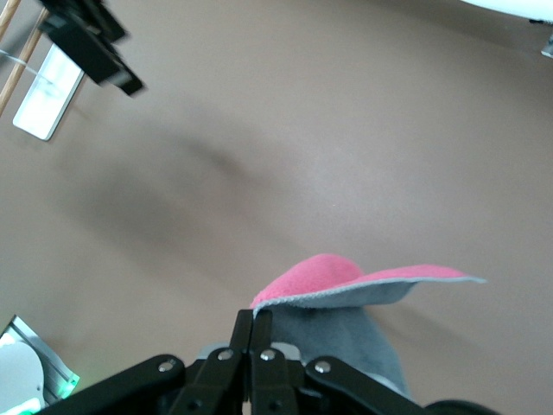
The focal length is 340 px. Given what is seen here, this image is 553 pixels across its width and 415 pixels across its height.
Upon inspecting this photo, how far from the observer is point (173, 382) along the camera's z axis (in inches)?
4.16

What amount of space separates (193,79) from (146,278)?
0.393 m

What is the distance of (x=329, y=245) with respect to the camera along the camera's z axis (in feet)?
1.804

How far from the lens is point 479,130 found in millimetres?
524

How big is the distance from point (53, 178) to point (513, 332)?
874mm

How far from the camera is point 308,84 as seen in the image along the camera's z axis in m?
0.599

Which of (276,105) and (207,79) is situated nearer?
(276,105)

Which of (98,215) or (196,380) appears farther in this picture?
(98,215)

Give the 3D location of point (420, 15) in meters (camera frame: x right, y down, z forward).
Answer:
(0.245, -0.333, 0.572)

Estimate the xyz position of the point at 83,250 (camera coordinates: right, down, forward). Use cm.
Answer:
(-38.5, 8.2, 65.5)

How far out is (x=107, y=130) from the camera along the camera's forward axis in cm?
68.3

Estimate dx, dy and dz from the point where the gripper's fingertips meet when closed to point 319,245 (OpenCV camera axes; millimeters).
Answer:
(78, 2, 390)

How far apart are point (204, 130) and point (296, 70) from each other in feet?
0.668

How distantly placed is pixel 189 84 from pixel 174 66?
2.20 inches

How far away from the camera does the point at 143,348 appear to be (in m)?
0.597

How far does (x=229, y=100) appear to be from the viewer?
0.629 meters

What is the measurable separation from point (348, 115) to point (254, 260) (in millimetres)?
297

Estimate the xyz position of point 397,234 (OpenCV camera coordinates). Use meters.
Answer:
(0.189, 0.041, 0.529)

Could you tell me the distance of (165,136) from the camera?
64.9cm

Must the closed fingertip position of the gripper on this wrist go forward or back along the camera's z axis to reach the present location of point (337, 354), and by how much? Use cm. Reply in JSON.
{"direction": "forward", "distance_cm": 7.2}

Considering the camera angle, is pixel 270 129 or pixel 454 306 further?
pixel 270 129

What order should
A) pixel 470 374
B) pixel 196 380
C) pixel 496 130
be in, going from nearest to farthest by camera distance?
pixel 196 380 < pixel 470 374 < pixel 496 130

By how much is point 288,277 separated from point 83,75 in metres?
0.738

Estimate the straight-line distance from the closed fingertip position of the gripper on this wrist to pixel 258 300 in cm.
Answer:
2.3

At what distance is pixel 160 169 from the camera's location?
2.104 feet

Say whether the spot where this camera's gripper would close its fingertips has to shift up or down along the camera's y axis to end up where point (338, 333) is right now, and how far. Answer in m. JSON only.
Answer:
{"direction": "down", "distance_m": 0.030}

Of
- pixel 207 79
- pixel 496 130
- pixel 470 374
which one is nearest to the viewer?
pixel 470 374
